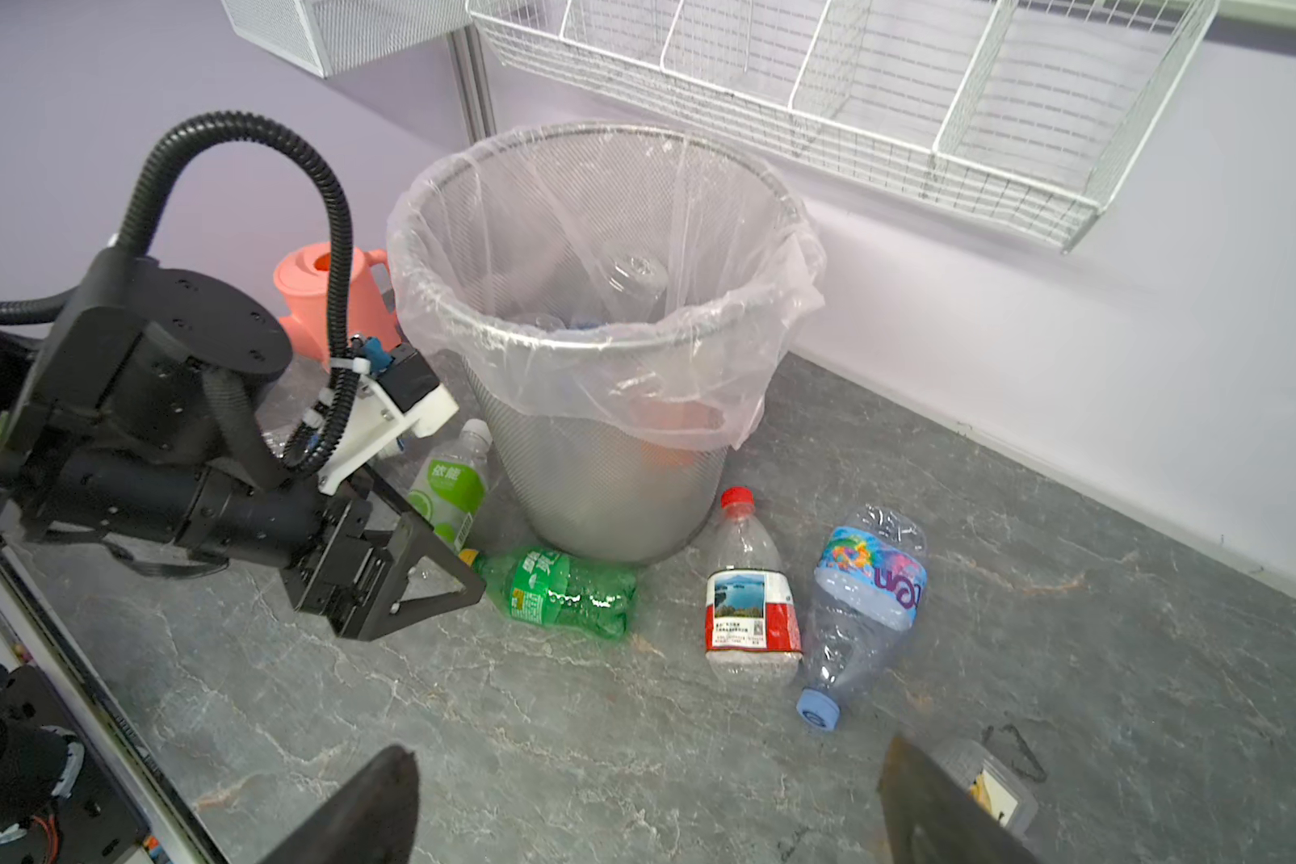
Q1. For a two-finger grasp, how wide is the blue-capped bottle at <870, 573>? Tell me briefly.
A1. Probably around 8.2 cm.

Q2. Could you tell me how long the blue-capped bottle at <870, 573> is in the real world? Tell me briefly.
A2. About 19.6 cm.

